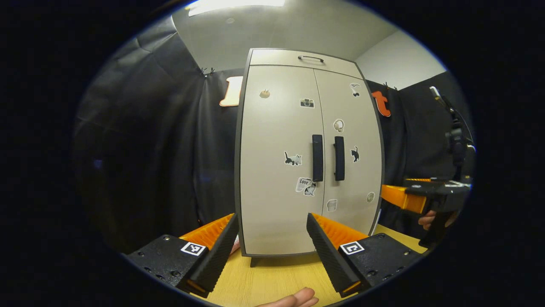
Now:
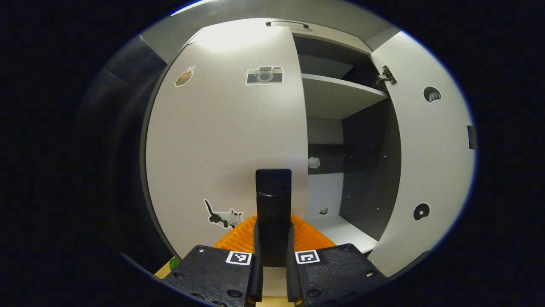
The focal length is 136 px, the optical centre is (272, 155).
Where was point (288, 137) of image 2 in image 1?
[318, 126]
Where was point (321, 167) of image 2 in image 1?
hidden
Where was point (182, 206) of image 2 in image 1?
[267, 157]
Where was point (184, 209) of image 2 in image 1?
[268, 158]
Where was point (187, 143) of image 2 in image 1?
[275, 126]
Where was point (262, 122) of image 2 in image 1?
[308, 120]
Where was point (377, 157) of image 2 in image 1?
hidden
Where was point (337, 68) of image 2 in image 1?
hidden
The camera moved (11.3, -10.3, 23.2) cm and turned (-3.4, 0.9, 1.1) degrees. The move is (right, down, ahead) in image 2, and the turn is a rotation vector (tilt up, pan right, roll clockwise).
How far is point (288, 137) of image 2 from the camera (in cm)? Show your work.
In image 1: (318, 126)
Lens distortion: too large to triangulate
Depth ≈ 15.8 cm
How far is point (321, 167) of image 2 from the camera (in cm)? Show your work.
In image 1: hidden, so can't triangulate
Depth ≈ 48.1 cm
